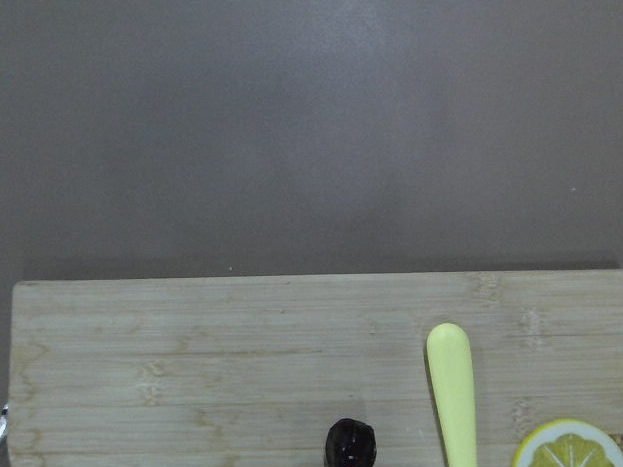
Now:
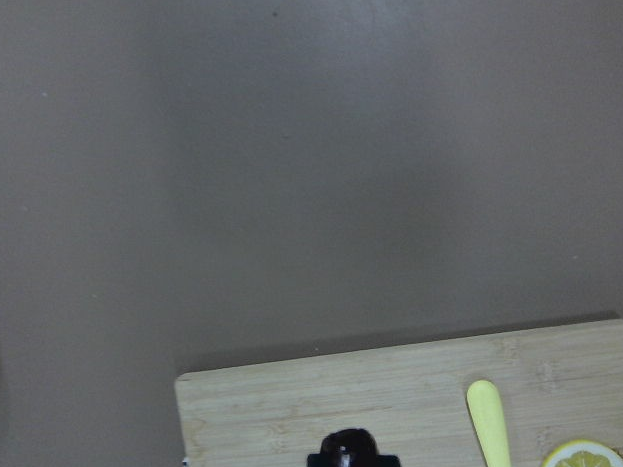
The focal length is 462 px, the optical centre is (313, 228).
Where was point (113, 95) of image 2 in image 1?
out of view
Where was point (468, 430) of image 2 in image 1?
[423, 393]
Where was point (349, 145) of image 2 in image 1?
[311, 13]
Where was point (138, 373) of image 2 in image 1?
out of view
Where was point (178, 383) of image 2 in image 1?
[18, 288]
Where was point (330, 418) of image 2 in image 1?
[234, 360]
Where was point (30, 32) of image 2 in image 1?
out of view
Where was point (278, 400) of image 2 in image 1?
[163, 327]
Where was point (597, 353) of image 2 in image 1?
[596, 304]
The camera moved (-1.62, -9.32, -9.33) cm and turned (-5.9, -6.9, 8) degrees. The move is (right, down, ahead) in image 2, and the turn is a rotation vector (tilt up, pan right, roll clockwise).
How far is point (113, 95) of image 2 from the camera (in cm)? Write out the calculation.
Same point in image 1: out of view, so can't triangulate
Depth ≈ 37.5 cm
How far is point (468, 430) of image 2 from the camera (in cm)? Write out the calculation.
Same point in image 1: (423, 393)
Lens distortion: small
Corrected for the turn = (423, 393) rotated by (5.9, 6.9, -8) degrees = (499, 326)
Parallax in y = 326 - 430 = -104 px
Pixels from centre = 326 - 228 = 98 px
Depth = (focal length × move down - pixels from centre × move ahead) / parallax = (462 × (-9.32) - 98 × (-9.33)) / (-104) = (-4305.84 - (-914.34)) / (-104) = -3391.5 / (-104) = 32.6 cm
